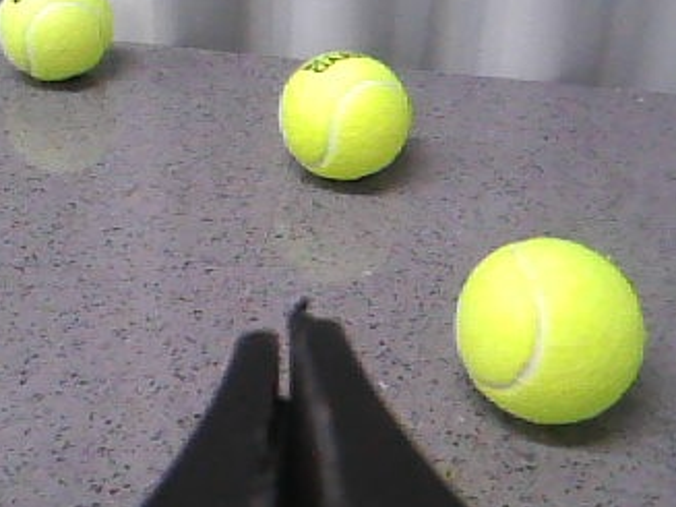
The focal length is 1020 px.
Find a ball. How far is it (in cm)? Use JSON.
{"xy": [548, 327], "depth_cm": 35.0}
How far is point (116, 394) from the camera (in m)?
0.387
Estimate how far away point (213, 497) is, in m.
0.079
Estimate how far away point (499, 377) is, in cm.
36.2
